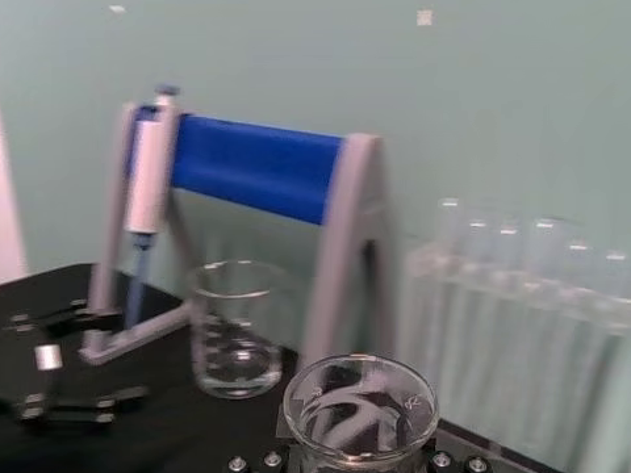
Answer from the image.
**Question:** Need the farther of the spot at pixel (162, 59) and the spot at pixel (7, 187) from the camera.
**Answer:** spot at pixel (7, 187)

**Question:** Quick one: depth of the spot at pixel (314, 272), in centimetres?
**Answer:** 55.9

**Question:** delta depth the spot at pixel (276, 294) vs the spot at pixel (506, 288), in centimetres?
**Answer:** 13.1

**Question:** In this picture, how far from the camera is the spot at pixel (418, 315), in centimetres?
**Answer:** 41.2

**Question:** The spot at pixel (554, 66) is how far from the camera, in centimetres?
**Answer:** 36.5

